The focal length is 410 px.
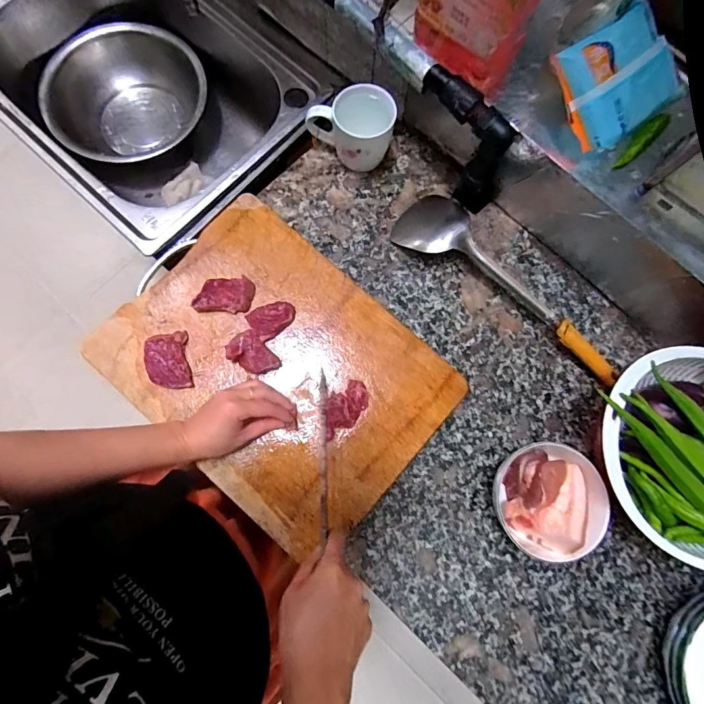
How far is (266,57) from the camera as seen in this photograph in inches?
25.05

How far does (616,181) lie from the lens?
46.4 centimetres

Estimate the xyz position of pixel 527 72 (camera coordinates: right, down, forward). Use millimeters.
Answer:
(203, -324, 476)

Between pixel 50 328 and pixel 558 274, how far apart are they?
1.553m

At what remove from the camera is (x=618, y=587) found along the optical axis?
0.496m

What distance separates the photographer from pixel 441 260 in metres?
0.564

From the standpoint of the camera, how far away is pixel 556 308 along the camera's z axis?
0.561m

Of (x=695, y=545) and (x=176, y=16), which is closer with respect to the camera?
(x=695, y=545)

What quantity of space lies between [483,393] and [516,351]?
0.240 feet

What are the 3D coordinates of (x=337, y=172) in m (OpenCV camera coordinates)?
(-0.020, -0.254, 0.579)

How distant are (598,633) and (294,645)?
400 millimetres

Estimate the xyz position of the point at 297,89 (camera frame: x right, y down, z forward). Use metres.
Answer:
(-0.083, -0.398, 0.621)

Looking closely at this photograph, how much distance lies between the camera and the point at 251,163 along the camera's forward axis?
23.13 inches

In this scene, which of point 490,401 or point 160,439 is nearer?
point 160,439

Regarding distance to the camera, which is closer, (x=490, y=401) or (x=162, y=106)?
(x=490, y=401)

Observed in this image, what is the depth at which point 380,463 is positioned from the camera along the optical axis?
0.492 meters

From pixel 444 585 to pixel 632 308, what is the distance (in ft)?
1.443

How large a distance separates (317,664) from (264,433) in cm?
24.6

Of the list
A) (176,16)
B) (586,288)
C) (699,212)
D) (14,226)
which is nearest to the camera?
(699,212)

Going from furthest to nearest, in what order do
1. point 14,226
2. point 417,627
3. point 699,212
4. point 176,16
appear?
point 14,226 → point 176,16 → point 417,627 → point 699,212

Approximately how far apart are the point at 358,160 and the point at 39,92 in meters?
0.591

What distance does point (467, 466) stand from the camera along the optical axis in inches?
20.43

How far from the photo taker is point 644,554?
1.659 ft
